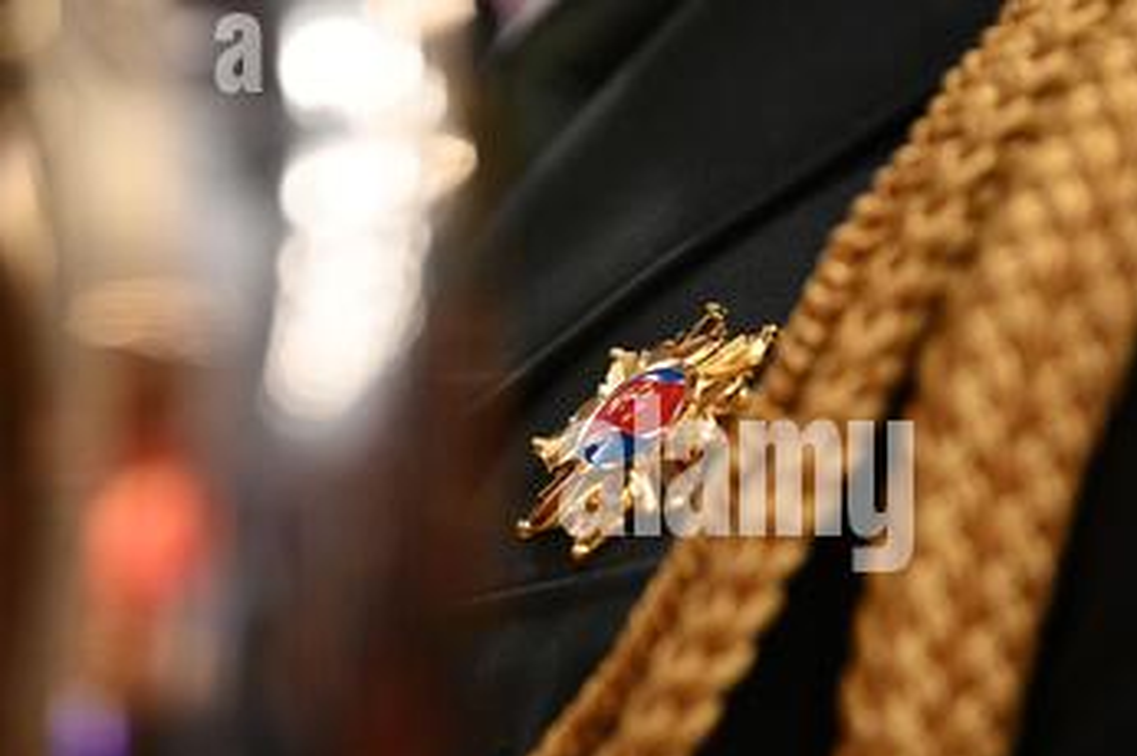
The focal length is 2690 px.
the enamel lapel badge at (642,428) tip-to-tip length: 4.2 centimeters
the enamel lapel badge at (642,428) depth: 34.5 centimeters
